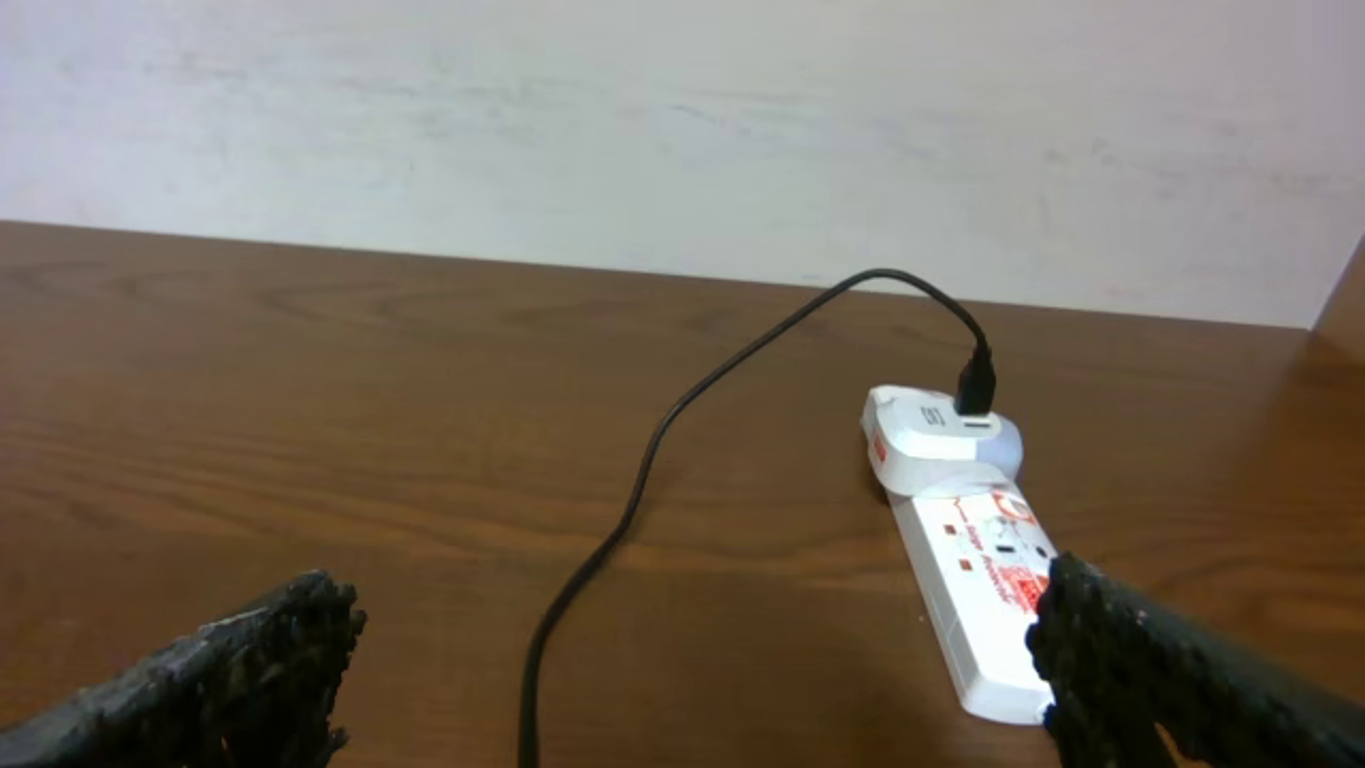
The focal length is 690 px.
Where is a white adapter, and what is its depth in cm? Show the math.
Pixel: (945, 457)
Opposite edges: (926, 391), (1036, 723)
Apparent span = √((1036 − 926)² + (723 − 391)²) = 350 px
Physical span ≈ 15.6 cm
Distance from the camera = focal length × physical span / apparent span = 690 × 15.6 / 350 = 30.8 cm
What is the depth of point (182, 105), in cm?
55.7
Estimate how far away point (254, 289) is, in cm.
54.0
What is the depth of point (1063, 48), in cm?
51.7
